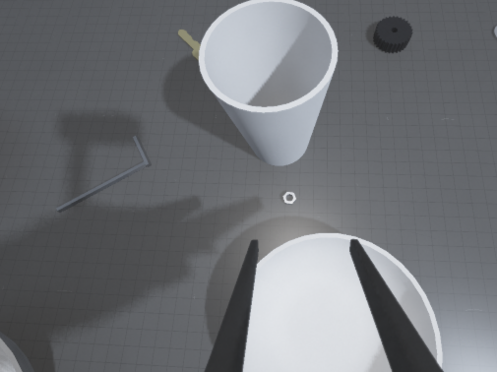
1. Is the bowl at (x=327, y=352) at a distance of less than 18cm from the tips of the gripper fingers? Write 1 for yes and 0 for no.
1
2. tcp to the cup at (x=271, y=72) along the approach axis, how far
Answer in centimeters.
It's 10.6cm.
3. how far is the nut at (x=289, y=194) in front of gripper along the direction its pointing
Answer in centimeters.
Roughly 9.2cm ahead of the tips.
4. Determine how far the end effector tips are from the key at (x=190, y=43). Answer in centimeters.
The fingertips are 25.1cm from the key at (x=190, y=43).
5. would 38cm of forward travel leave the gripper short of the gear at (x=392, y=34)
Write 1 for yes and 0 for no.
0
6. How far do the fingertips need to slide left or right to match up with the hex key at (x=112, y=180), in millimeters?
161mm left to line up with the hex key at (x=112, y=180).
